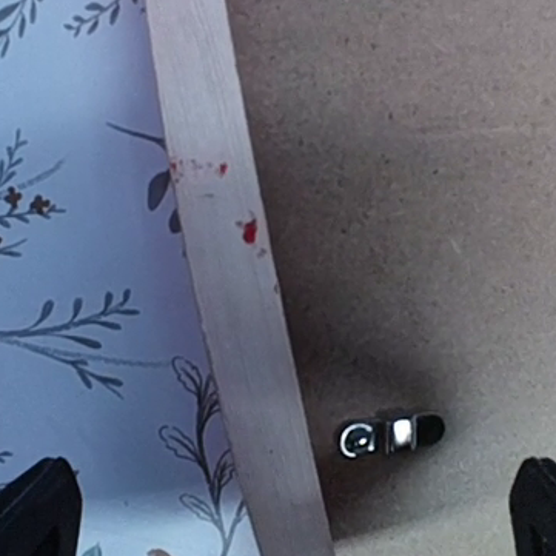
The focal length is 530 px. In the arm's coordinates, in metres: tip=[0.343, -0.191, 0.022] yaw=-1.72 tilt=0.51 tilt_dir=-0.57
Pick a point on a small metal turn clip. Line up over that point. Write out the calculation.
Small metal turn clip: pixel (385, 433)
Spot straight below the gripper: (293, 491)
Offset right in the image ≈ 0.022 m
Offset up in the image ≈ 0.007 m
Image right, in the arm's axes = (cos(yaw), sin(yaw)) = (cos(-1.72), sin(-1.72)) = (-0.149, -0.989)
Image up, in the arm's axes = (-sin(yaw), cos(yaw)) = (0.989, -0.149)
Move = offset right * image right + offset up * image up = 0.022 * (-0.149, -0.989) + 0.007 * (0.989, -0.149) = (0.004, -0.023) m
New position = tip + move = (0.343, -0.191) + (0.004, -0.023) = (0.347, -0.214) m
Distance to move = sqrt(0.004^2 + (-0.023)^2) = 0.023 m
Lined up before the move (within 0.02 m)? 0.023 >= 0.02, so no
